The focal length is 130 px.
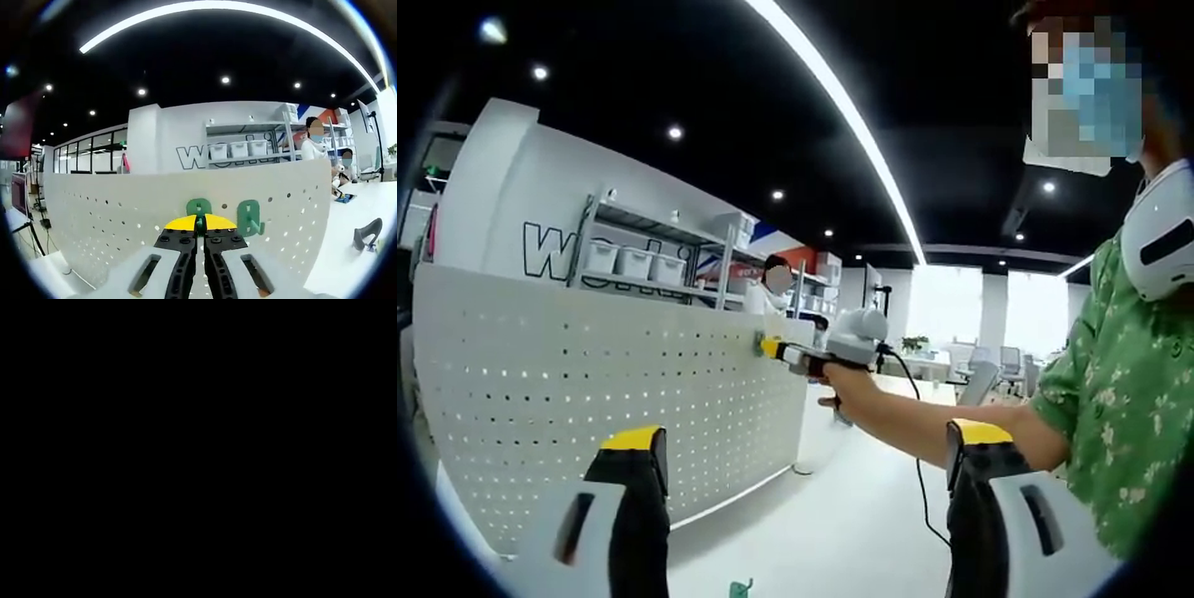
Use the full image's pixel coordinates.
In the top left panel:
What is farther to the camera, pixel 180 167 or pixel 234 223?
pixel 180 167

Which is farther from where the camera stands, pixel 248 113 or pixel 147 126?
pixel 248 113

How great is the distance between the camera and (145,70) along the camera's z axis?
6.548ft

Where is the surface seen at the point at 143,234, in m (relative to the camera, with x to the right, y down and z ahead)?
(-0.071, 0.099, 0.130)

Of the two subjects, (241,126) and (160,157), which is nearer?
(241,126)

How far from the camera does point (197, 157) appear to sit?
2588mm

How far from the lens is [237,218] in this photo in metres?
0.124

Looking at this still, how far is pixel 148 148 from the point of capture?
2.403 meters

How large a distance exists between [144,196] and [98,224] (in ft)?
0.377

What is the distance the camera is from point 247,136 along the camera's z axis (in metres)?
2.585

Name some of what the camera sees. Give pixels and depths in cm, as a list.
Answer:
- white pegboard (111, 212): 13.6 cm
- green hook (199, 211): 12.5 cm

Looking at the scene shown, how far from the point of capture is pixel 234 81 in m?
2.430

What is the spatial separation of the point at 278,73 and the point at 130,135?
341.4 cm

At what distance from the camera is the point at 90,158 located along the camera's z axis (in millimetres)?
3282

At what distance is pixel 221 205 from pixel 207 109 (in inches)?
109.85

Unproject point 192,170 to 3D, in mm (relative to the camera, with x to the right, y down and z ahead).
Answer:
(-155, 306, 2560)

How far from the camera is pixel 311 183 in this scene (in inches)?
4.70

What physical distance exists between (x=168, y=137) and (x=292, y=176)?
8.834ft
